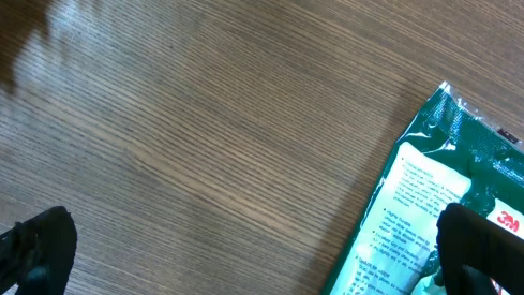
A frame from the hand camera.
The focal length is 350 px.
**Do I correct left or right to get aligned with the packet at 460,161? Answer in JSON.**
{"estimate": "right"}

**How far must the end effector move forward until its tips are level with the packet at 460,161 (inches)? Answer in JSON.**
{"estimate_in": 4.6}

